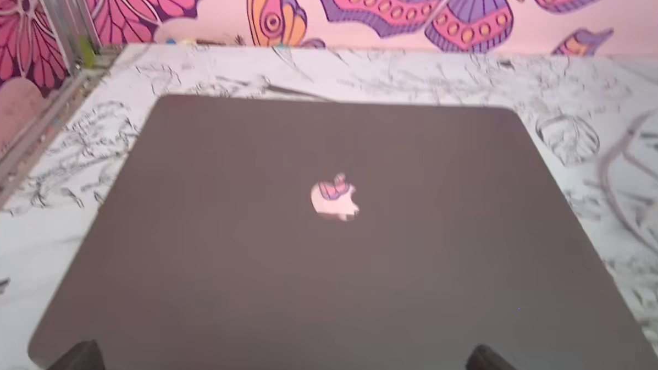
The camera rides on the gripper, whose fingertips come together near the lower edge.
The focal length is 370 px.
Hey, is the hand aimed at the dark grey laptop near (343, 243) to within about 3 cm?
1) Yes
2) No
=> 2
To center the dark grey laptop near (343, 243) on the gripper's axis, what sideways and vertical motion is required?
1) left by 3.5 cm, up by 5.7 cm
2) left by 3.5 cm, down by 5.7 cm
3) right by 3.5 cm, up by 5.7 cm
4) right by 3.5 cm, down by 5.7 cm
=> 4
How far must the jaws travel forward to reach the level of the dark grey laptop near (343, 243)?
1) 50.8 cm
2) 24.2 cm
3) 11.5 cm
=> 3
